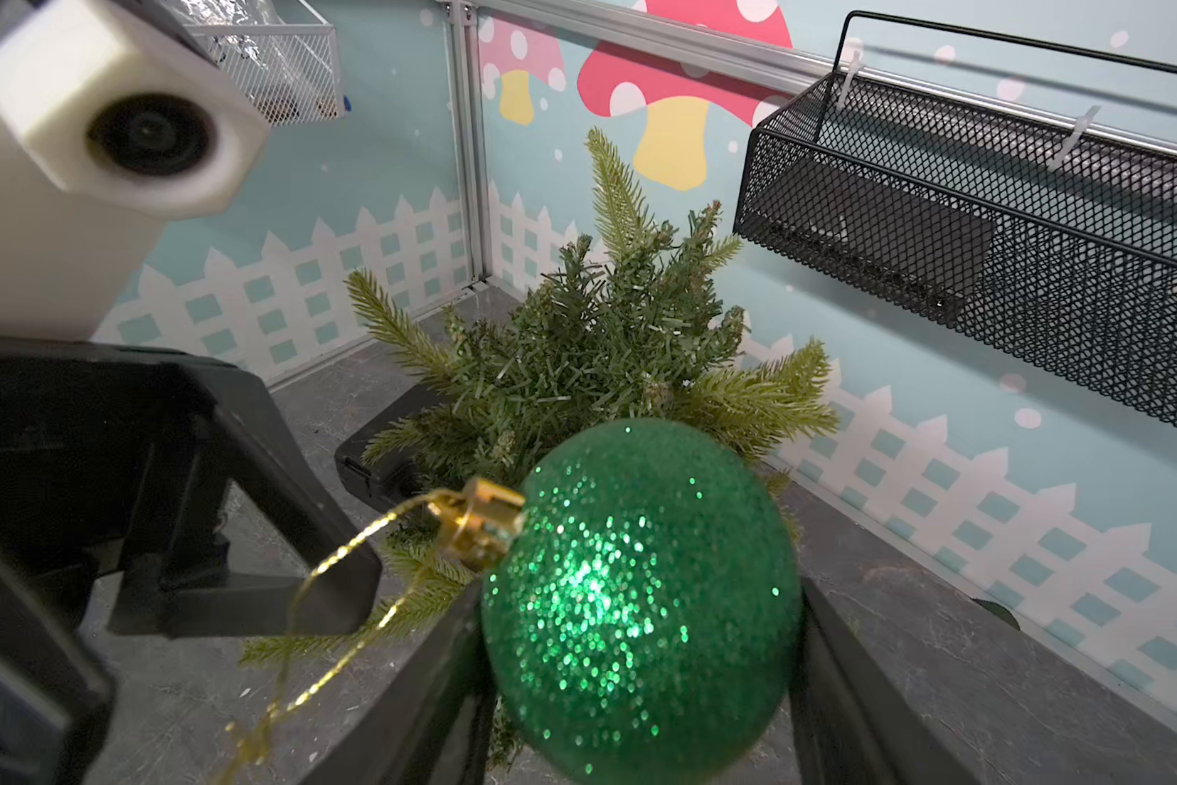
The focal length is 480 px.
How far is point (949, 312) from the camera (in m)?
0.32
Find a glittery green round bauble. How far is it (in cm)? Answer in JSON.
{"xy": [643, 596], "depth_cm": 7.0}
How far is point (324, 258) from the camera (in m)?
0.68
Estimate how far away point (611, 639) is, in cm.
6.8
